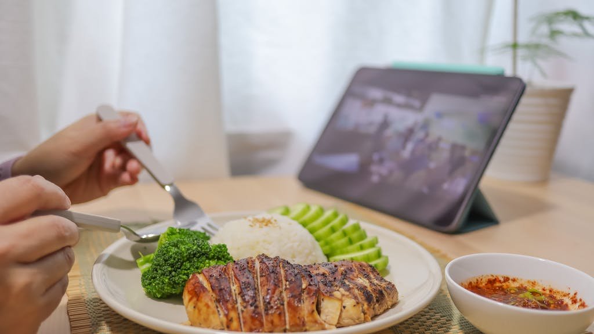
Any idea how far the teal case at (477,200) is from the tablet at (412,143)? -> 0.098 m
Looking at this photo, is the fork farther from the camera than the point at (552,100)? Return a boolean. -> false
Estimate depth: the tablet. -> 0.858 m
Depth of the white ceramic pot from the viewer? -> 0.960 m
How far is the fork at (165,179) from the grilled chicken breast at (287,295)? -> 0.245 m
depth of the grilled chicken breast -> 0.568 m
